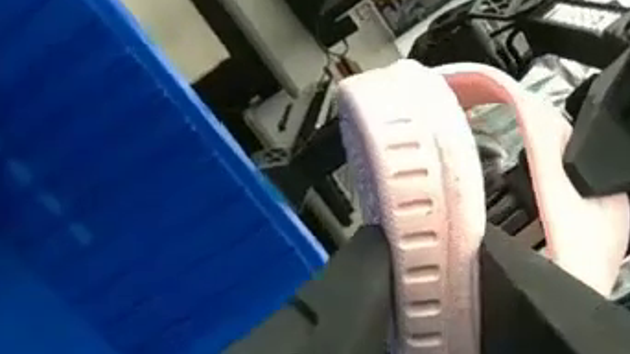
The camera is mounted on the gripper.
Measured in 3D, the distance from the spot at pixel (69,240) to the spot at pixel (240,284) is 144mm.
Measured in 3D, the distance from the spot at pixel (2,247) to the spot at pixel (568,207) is 471mm.
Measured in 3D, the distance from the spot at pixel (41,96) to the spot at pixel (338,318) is 461mm.
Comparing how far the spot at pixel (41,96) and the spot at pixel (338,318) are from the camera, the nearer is the spot at pixel (338,318).
